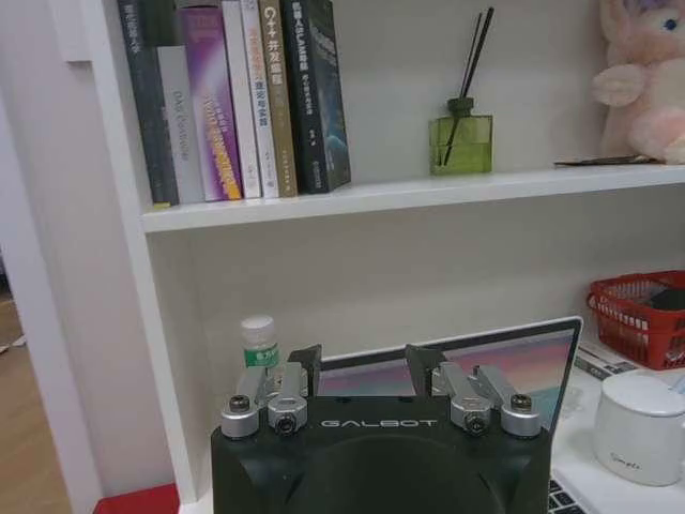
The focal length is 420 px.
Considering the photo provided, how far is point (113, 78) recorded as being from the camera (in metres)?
0.378

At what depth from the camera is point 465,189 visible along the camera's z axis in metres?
0.472

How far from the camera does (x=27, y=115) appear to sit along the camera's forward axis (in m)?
0.580

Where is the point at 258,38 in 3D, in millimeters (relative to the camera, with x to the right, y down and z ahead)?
(-90, -236, 437)

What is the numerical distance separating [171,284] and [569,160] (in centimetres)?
69.4

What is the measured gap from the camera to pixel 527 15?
67.7cm

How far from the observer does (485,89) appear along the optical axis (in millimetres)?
694

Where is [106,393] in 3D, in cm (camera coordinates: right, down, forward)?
(-39.4, 21.3, 69.3)

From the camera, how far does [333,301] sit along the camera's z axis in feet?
2.396

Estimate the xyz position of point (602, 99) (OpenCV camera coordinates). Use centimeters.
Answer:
(40.1, -25.8, 65.2)

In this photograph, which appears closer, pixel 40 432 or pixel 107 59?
pixel 107 59

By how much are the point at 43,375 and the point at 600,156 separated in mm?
997

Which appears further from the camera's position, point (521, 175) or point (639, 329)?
point (639, 329)

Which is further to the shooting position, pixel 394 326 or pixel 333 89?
pixel 394 326

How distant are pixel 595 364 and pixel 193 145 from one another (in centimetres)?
69.9

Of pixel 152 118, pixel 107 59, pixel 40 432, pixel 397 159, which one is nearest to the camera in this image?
pixel 107 59

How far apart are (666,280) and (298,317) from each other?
0.750 metres

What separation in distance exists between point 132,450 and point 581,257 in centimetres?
89.5

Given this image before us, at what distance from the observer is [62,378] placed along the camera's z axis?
0.666 m

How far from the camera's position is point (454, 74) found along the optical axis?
676 mm

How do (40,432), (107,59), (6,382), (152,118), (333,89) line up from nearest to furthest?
(107,59) → (152,118) → (333,89) → (40,432) → (6,382)

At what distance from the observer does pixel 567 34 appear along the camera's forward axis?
699 millimetres

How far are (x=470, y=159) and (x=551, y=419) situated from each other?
40.3 centimetres
